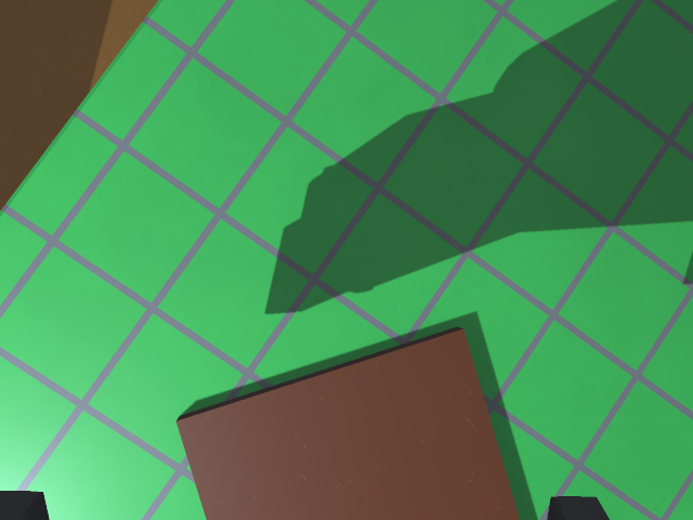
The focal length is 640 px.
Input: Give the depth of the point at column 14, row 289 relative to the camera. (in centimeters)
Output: Seen from the camera, the point at column 14, row 289 lies at a depth of 21.5 cm.
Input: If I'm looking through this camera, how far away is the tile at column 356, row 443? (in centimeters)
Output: The depth of the tile at column 356, row 443 is 21.9 cm.
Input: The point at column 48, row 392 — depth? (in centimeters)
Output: Along the camera's viewing axis, the point at column 48, row 392 is 21.6 cm out.
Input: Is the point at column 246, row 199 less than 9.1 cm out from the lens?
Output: no
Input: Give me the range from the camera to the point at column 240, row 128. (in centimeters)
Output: The distance between the lens and the point at column 240, row 128 is 22.3 cm.
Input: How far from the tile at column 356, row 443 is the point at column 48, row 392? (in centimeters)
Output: Between the point at column 48, row 392 and the tile at column 356, row 443, the distance is 10.6 cm.
